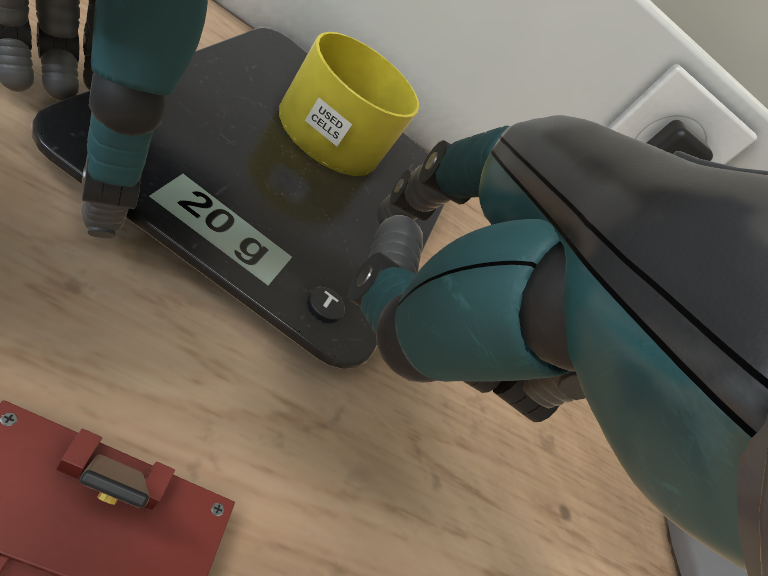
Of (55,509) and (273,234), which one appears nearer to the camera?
(55,509)

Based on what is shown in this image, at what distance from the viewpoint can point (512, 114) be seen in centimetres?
40.7

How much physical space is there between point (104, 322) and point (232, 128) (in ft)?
0.420

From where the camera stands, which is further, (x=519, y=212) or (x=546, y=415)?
(x=546, y=415)

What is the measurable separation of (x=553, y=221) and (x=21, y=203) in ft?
0.676

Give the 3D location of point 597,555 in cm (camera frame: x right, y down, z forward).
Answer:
(10.7, 13.4, 27.5)

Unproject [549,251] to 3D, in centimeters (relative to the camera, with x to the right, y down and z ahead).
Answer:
(2.8, -0.6, 9.1)

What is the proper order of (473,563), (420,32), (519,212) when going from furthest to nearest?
(420,32)
(473,563)
(519,212)

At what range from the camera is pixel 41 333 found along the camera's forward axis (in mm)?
186

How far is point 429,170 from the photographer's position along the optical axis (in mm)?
178

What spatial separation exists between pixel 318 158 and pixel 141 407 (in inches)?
6.72

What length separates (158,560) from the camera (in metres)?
0.150

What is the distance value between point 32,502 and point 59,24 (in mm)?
192

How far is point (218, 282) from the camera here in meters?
0.223

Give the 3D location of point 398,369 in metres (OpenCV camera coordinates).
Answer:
(0.003, 0.019, 0.127)

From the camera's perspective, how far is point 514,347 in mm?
92

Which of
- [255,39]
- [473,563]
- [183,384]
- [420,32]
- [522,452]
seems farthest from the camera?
[420,32]

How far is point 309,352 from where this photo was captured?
0.230 m

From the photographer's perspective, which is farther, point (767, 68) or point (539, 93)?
point (767, 68)

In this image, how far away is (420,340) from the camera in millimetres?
112

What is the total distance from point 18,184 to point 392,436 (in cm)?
18.4

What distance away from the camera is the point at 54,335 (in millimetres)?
188

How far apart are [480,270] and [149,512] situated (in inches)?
4.84
